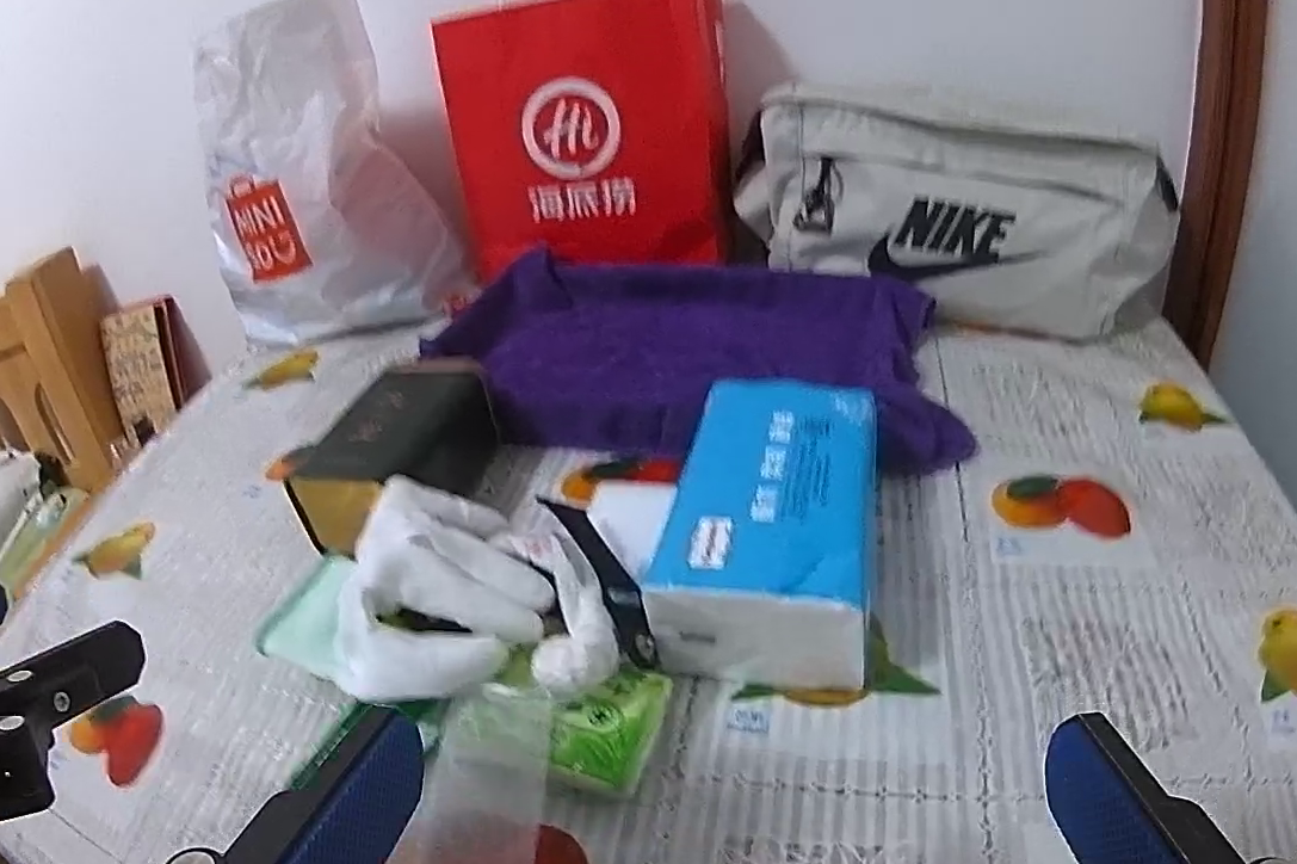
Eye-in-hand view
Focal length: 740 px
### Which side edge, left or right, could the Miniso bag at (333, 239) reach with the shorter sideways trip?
left

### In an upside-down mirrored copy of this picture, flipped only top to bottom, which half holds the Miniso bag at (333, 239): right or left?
left

